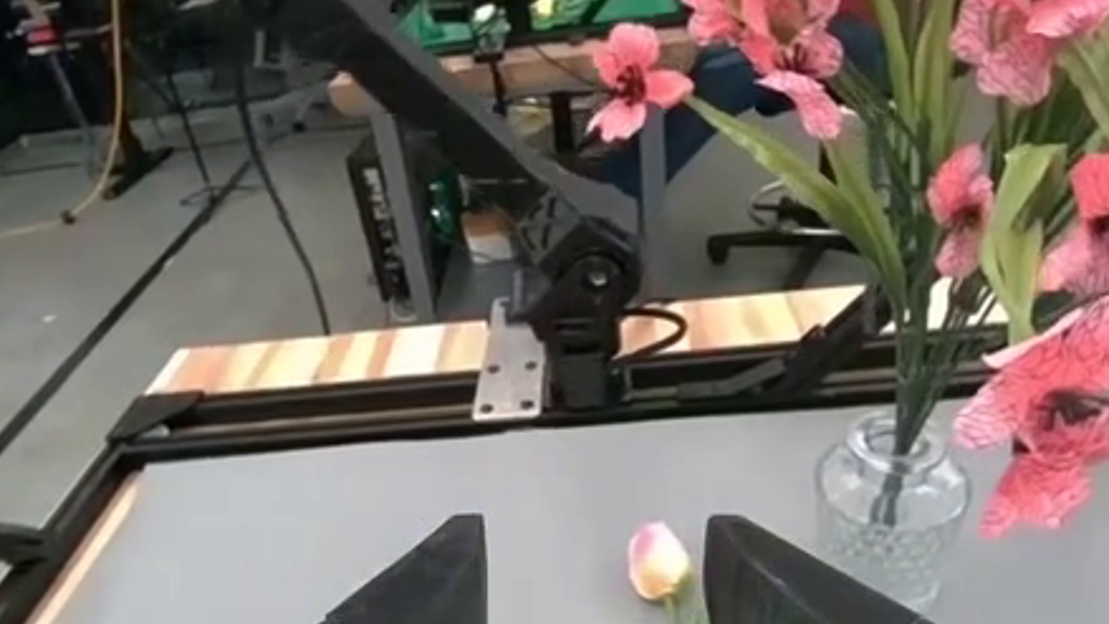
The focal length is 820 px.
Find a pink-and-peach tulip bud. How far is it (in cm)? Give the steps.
Pixel: (660, 562)
Opposite edges: (660, 524), (660, 600)
Size in pixels = 600 - 524 = 76 px
Physical size ≈ 4.2 cm
Depth = focal length × physical size / size in pixels = 820 × 4.2 / 76 = 45.3 cm
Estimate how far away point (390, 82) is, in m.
0.489
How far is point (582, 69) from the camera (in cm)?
169.0
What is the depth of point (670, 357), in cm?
63.2
